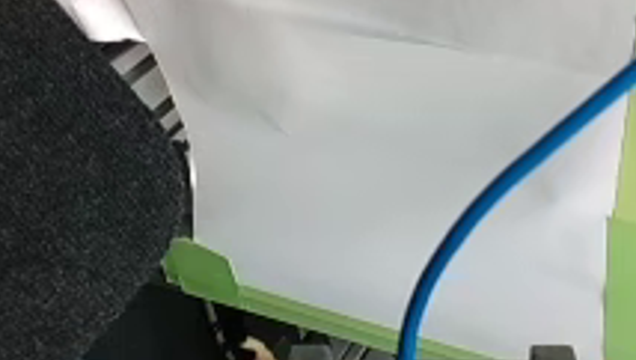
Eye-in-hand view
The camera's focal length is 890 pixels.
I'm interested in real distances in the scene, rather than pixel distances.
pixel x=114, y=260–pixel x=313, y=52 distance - 0.169 m.
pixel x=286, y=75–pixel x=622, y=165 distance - 0.168 m.
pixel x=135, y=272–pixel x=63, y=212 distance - 0.051 m.
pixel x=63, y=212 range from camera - 0.482 m.
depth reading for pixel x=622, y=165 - 0.344 m.
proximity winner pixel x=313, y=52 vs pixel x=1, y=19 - Pixel x=313, y=52.
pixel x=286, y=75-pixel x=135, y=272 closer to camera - Pixel x=286, y=75.
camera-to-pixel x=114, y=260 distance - 0.496 m.
